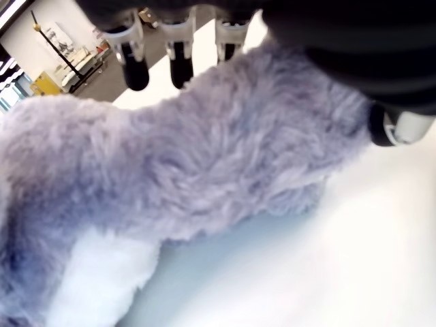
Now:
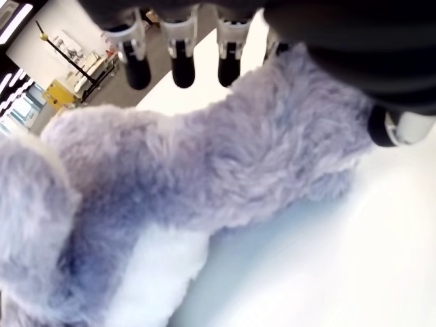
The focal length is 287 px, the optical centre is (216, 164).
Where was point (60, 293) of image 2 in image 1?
[1, 287]
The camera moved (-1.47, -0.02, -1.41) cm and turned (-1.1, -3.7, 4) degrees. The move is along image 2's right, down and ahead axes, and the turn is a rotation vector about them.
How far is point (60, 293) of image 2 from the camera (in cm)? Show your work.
Same point in image 1: (1, 287)
Lens distortion: too large to triangulate
Estimated depth ≈ 10.3 cm
